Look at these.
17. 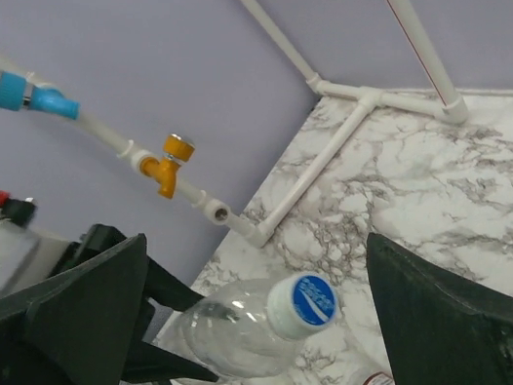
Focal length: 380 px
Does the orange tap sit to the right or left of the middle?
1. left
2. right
1. left
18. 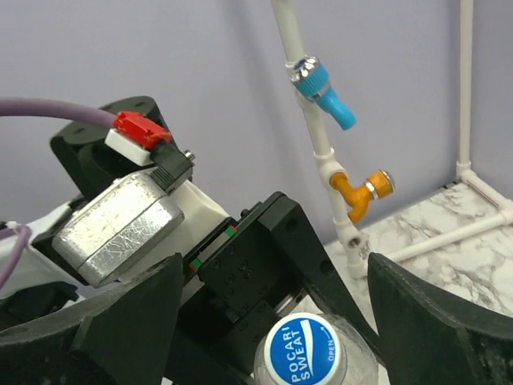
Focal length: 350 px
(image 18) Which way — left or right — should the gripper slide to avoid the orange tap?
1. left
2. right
1. left
